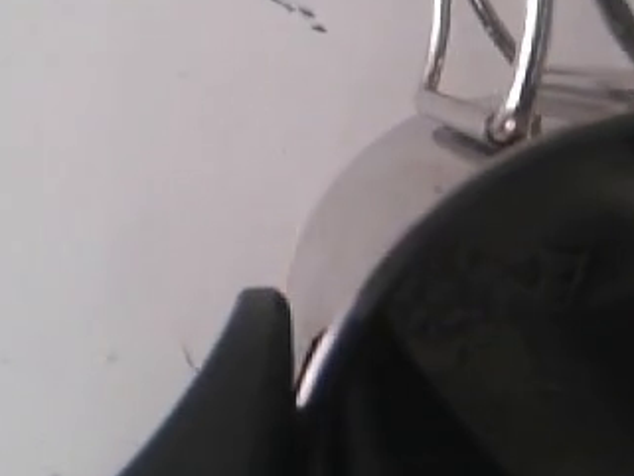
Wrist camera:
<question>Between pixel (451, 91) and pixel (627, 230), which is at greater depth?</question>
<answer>pixel (451, 91)</answer>
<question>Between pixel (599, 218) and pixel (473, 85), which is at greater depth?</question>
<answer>pixel (473, 85)</answer>
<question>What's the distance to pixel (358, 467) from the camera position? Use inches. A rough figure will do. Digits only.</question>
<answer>3</answer>
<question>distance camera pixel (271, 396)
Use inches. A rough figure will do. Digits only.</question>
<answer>4</answer>
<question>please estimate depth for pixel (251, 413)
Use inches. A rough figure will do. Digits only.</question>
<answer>4</answer>
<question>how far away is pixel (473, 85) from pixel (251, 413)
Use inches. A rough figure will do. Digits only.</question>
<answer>4</answer>
